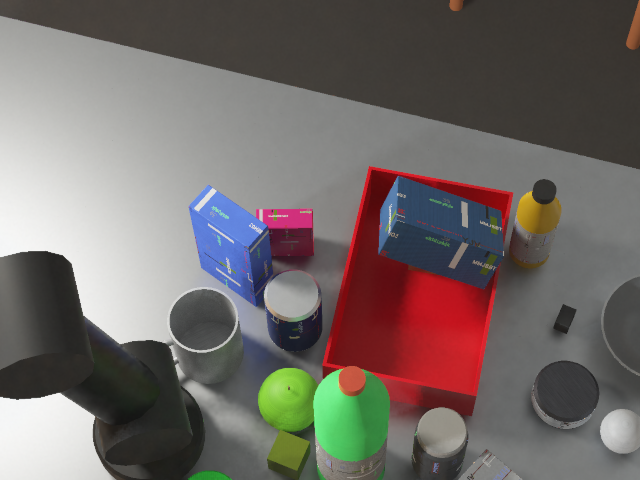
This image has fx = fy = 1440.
Please report the distance between the lens and the bottle at (x=351, y=425).
A. 8.4 feet
B. 2.2 feet
C. 5.3 feet
D. 3.4 feet
Answer:
C
By how much does the camera's distance to the spot at pixel (x=545, y=103) exceed its distance to the box at (x=232, y=244)?
A. 2.3 feet
B. 3.7 feet
Answer:
B
Estimate the true distance between the spot at pixel (x=152, y=389) and the spot at pixel (x=274, y=192).
A. 2.2 feet
B. 1.4 feet
C. 3.5 feet
D. 5.5 feet
Answer:
B
How far is the mug at (x=205, y=330) from me, looking through this camera?
A. 9.5 feet
B. 6.4 feet
Answer:
B
What's the distance between the mug at (x=205, y=330) and the box at (x=232, y=244)?
A. 0.4 feet
B. 0.6 feet
Answer:
B
how far is it the bottle at (x=351, y=425) to the spot at pixel (x=203, y=295)
A. 0.6 feet
B. 2.1 feet
C. 0.3 feet
D. 1.1 feet
Answer:
D
